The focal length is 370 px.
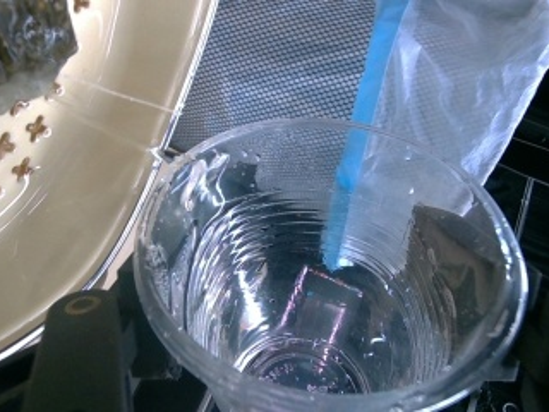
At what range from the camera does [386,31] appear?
8.25 inches

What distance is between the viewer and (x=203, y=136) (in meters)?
0.297

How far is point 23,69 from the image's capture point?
8.6 cm

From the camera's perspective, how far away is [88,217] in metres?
0.115

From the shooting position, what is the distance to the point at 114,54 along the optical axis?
112mm

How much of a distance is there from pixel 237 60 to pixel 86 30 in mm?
162

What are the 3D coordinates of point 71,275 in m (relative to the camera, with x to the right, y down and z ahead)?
(-0.060, 0.020, 0.109)

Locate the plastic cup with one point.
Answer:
(331, 277)

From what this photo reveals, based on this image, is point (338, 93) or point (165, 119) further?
point (338, 93)

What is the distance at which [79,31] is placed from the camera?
0.338ft

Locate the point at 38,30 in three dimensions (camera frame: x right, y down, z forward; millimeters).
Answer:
(-55, -41, 86)

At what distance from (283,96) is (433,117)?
97mm

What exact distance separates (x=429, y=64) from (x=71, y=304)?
0.218 meters

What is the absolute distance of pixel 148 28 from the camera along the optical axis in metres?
0.112

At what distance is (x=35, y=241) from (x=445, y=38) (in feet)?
0.746

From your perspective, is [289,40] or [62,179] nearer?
[62,179]

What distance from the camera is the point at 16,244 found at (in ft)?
0.343

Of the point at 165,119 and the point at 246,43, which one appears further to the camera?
the point at 246,43
